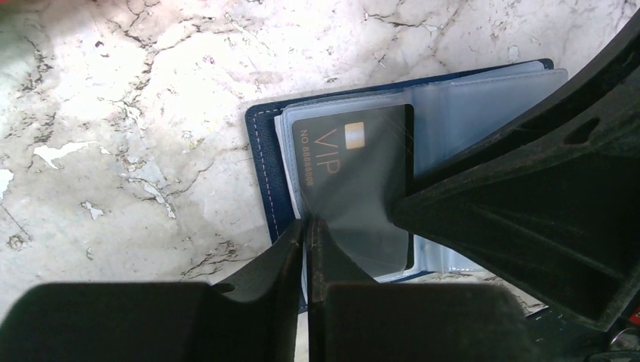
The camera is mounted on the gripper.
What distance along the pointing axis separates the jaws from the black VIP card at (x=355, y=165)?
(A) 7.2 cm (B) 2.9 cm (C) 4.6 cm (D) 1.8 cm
(D)
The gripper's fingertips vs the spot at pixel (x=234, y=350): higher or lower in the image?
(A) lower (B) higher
(B)
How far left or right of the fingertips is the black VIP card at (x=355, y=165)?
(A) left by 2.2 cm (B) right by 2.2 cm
(B)
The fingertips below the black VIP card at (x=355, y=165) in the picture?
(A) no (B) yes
(B)
